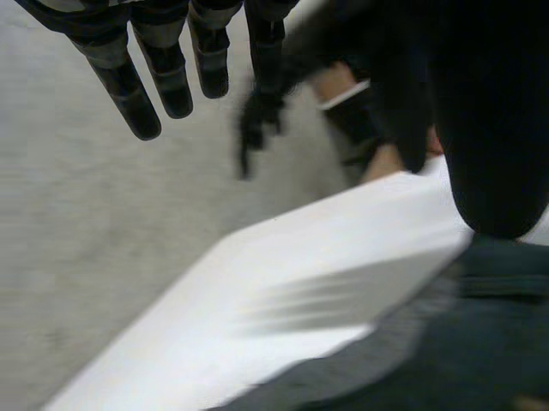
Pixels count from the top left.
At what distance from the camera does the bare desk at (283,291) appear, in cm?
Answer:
42.4 centimetres
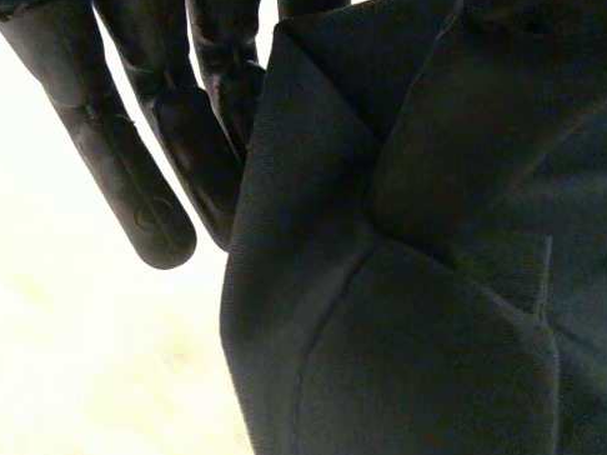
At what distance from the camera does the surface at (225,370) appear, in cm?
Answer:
66.1 centimetres
